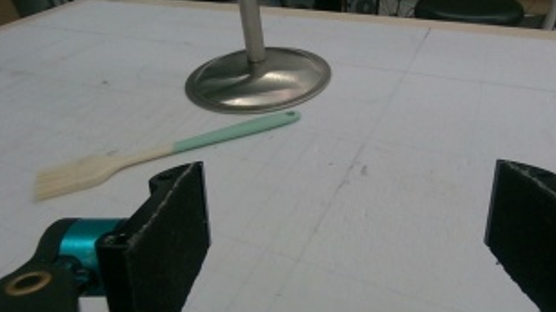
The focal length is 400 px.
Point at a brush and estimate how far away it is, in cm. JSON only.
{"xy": [168, 151], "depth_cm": 30.7}
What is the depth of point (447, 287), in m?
0.197
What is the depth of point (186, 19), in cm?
57.2
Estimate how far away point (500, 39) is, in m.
0.434
